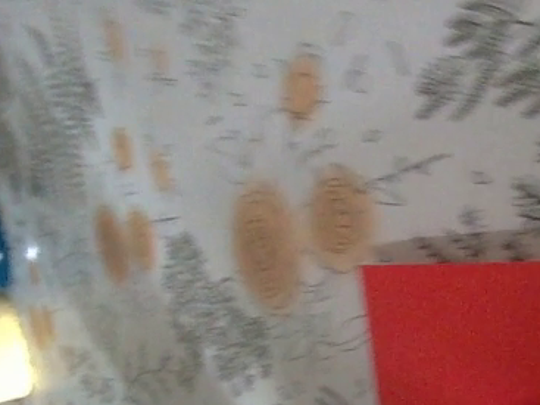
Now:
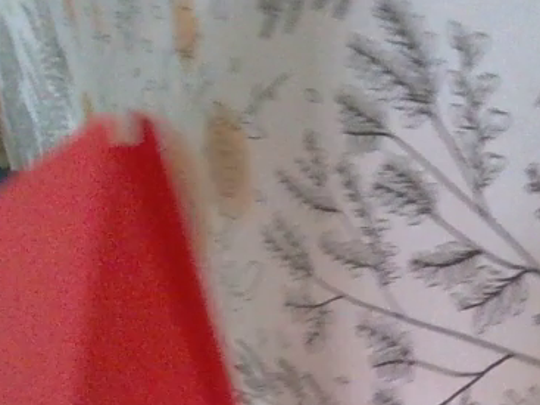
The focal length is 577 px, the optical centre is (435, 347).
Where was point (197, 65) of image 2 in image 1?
[314, 127]
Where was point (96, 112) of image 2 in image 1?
[134, 148]
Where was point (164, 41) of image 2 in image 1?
[264, 98]
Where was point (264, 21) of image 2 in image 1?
[423, 104]
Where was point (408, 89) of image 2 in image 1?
out of view
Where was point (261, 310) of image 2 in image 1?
[365, 361]
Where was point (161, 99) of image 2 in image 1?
[247, 150]
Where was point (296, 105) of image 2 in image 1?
[455, 183]
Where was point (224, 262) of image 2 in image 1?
[316, 312]
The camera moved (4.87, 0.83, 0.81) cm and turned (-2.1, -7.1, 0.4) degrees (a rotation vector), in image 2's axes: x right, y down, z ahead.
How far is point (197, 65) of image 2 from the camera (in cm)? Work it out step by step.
Same point in image 1: (314, 127)
Lens distortion: small
Corrected for the turn = (314, 127) rotated by (2.1, 7.1, -0.4) degrees = (384, 107)
Shift in x = 384 - 197 = 187 px
Pixels from centre = 384 - 435 = -51 px
Depth = (focal length * move right - pixels from centre * move ahead) / shift = (577 * 4.87 - (-51) * 0.81) / 187 = (2809.99 - (-41.31)) / 187 = 2851.3 / 187 = 15.2 cm
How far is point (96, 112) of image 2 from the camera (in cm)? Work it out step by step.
Same point in image 1: (134, 148)
Lens distortion: too large to triangulate
Depth by eye ~ 24.7 cm
